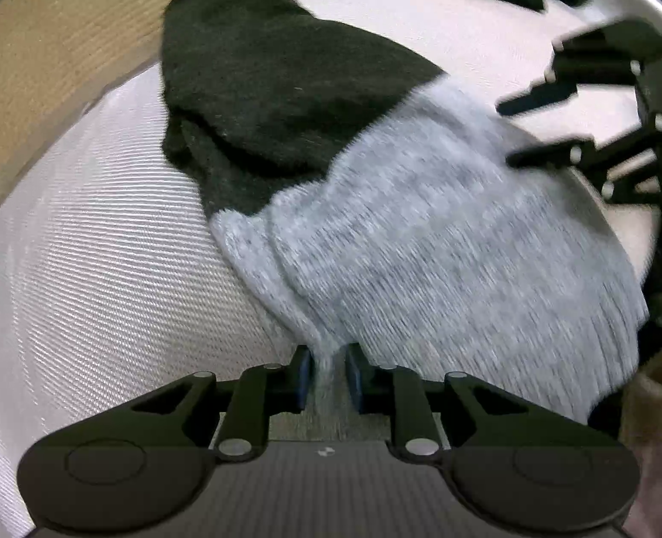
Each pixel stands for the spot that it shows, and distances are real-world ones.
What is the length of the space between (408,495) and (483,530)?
1.6 cm

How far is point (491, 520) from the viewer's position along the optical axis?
0.121ft

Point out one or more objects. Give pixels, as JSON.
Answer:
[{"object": "white woven cushion", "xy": [99, 269]}, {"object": "grey-and-black knitted garment", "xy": [420, 230]}]

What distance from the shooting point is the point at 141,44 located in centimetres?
27.7

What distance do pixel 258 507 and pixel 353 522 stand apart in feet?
0.055

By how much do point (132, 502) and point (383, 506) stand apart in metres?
0.046

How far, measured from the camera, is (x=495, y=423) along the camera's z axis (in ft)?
0.207

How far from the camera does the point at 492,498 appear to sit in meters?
0.042

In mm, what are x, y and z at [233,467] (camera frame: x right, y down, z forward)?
(-20, 40, 54)

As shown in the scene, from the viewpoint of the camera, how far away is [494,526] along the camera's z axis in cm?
3.5

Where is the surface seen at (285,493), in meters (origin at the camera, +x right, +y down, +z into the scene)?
(-0.008, 0.040, 0.047)

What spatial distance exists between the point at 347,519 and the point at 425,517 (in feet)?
0.044

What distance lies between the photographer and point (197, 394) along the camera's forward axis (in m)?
0.076

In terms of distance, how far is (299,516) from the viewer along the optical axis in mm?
41

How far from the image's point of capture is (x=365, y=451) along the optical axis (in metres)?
0.059
